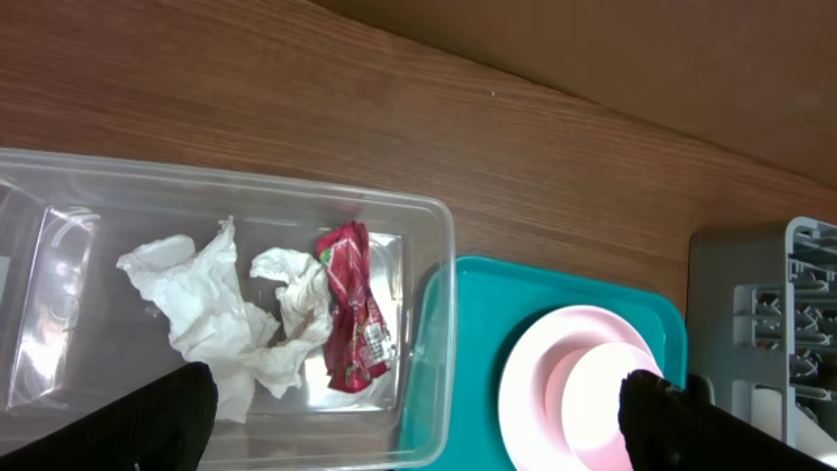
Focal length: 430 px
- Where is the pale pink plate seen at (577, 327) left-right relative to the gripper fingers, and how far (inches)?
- 6.2 inches to the right
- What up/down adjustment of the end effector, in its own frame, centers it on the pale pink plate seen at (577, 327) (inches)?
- 7.9 inches down
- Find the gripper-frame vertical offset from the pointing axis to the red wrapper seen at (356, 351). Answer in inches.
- 6.3 inches down
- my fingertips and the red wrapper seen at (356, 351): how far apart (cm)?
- 25.9 centimeters
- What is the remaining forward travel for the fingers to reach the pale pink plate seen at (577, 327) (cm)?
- 27.5 centimeters
